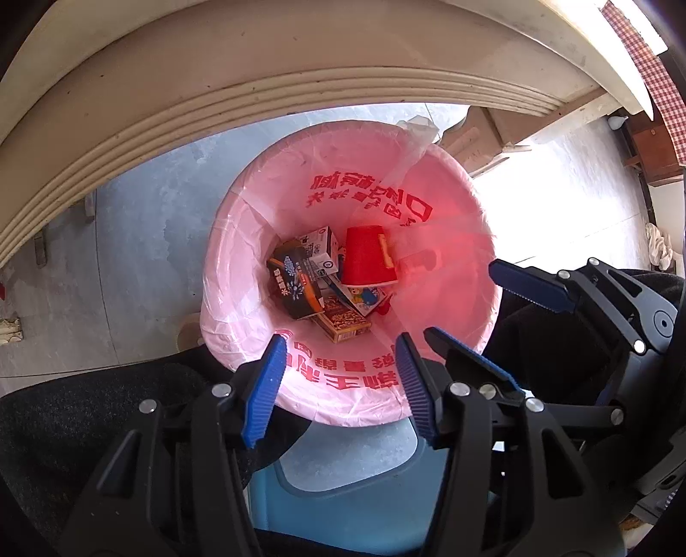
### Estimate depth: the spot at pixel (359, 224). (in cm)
about 38.3 centimetres

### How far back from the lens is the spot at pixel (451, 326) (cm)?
about 25.5 centimetres

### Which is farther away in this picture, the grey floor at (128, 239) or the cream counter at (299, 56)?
the grey floor

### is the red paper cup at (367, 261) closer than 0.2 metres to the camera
no

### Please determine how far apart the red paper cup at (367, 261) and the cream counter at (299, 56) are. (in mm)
about 303 millimetres

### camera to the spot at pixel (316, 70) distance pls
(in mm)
about 81 millimetres

